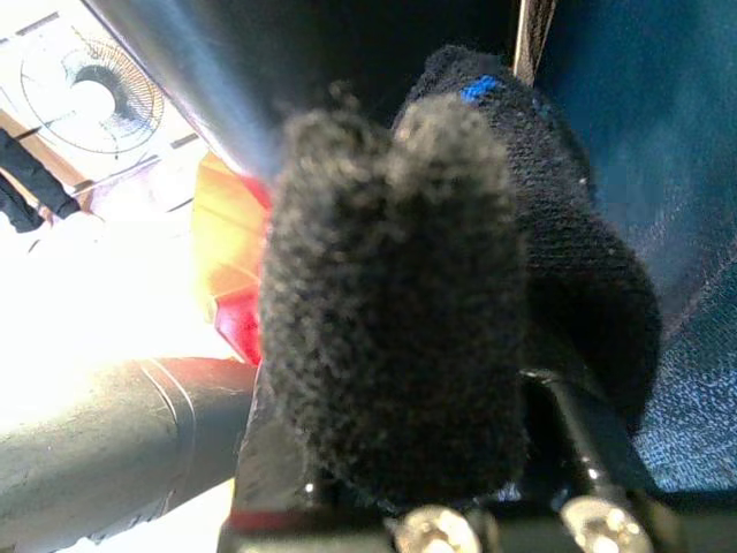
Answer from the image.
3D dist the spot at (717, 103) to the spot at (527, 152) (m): 0.11
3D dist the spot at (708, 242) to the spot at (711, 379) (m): 0.05
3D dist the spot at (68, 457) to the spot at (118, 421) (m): 0.03
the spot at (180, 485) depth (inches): 10
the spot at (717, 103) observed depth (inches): 6
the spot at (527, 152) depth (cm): 9
